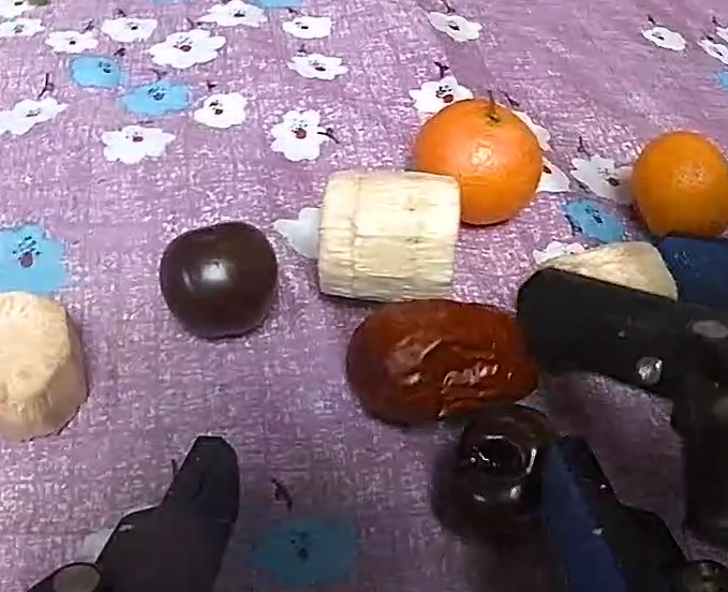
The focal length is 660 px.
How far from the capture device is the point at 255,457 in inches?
5.46

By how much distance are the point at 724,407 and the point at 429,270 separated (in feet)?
0.261

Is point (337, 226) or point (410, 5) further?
point (410, 5)

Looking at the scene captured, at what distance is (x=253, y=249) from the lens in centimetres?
15.0

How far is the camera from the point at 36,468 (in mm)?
130

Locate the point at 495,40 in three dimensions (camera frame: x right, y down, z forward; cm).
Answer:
(5.3, -10.4, 25.0)

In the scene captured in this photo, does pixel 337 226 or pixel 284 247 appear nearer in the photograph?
pixel 337 226

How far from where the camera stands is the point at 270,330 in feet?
0.524

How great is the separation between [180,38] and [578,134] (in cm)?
15.0

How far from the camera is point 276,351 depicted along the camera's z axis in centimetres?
15.6

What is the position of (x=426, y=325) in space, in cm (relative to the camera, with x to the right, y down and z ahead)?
(1.3, 0.6, 13.7)

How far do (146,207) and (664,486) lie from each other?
15.5 cm

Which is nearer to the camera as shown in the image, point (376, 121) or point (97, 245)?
point (97, 245)

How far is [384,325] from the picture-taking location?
138 millimetres

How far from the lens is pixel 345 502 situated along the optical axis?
0.136 meters

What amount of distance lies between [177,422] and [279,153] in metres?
0.090

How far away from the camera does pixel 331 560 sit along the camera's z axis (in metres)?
0.128

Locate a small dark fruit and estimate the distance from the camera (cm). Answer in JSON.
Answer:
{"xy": [498, 469], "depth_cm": 12.1}
